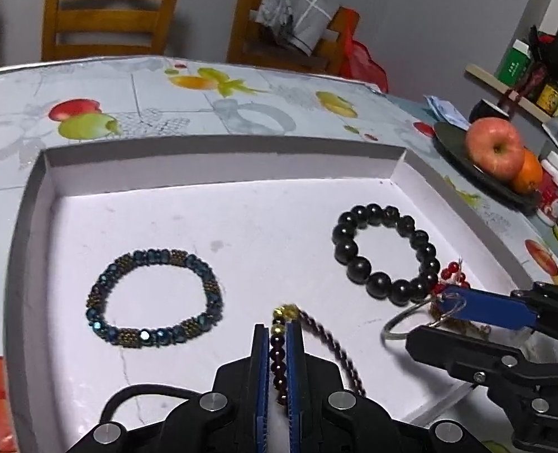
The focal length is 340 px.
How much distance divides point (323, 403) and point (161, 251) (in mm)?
122

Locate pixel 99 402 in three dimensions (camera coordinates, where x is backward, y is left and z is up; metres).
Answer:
(-0.107, 0.070, -0.067)

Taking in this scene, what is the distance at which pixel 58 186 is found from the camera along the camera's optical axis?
17.7cm

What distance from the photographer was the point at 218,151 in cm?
22.0

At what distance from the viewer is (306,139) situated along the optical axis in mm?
248

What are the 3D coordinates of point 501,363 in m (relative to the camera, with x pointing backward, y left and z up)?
(-0.106, -0.088, -0.052)

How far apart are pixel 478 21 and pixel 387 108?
2.425ft

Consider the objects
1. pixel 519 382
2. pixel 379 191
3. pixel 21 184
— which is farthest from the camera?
pixel 379 191

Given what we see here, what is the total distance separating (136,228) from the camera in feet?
0.60

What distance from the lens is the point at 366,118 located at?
45.4cm

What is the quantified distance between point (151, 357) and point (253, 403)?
0.234ft

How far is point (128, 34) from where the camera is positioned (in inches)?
34.33

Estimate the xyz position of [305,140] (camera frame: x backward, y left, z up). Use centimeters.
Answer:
(-24.8, -2.0, 6.4)

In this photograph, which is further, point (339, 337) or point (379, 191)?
point (379, 191)

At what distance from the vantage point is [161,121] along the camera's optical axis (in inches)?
11.48

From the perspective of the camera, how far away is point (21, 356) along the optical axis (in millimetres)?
89

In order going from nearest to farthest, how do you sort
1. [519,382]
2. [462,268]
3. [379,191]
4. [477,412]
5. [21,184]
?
[519,382] → [477,412] → [21,184] → [462,268] → [379,191]

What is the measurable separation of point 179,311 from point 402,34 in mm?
1383

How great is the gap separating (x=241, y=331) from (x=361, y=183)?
0.612 feet

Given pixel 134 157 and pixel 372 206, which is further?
pixel 372 206

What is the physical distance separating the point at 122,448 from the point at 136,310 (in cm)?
9.3

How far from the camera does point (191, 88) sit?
1.209 ft

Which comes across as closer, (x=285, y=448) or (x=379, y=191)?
(x=285, y=448)
